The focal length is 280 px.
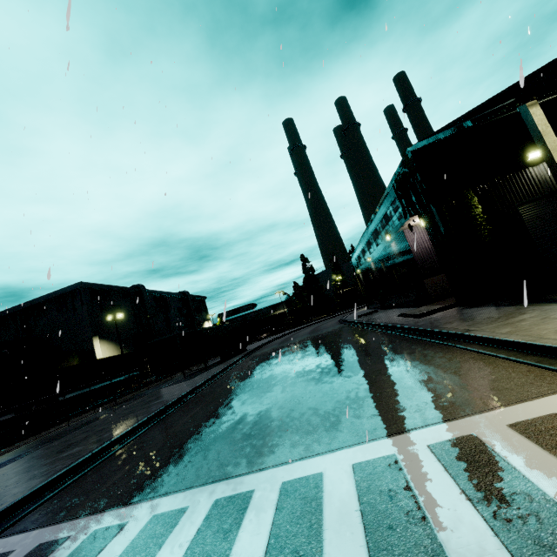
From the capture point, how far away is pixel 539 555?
2045 mm

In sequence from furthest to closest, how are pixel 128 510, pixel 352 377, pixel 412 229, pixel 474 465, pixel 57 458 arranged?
pixel 412 229 → pixel 57 458 → pixel 352 377 → pixel 128 510 → pixel 474 465

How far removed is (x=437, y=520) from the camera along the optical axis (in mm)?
2613

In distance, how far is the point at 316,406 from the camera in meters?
6.78

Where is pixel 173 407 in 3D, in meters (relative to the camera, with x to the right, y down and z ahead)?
(-4.72, 5.82, 12.55)

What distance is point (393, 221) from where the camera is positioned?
1936 centimetres

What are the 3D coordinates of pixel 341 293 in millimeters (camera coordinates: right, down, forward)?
(16270, 3927, 71812)

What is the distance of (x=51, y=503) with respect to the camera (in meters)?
6.07

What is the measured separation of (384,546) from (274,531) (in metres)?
1.25

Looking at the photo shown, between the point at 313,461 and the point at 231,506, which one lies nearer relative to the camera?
the point at 231,506

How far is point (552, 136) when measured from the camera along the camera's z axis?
6852 mm

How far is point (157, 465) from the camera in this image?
20.7 feet

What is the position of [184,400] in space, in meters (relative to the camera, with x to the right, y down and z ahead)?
(-4.59, 5.94, 13.53)

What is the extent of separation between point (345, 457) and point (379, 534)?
1.54m

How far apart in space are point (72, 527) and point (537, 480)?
671 cm

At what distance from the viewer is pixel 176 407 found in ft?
40.7

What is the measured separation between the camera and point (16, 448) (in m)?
14.9

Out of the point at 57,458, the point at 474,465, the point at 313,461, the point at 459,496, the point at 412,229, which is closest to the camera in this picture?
the point at 459,496

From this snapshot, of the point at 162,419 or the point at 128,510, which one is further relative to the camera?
the point at 162,419

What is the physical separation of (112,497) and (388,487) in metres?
5.28

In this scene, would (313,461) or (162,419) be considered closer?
(313,461)

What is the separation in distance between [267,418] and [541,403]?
541 cm

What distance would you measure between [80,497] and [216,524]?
14.3 feet
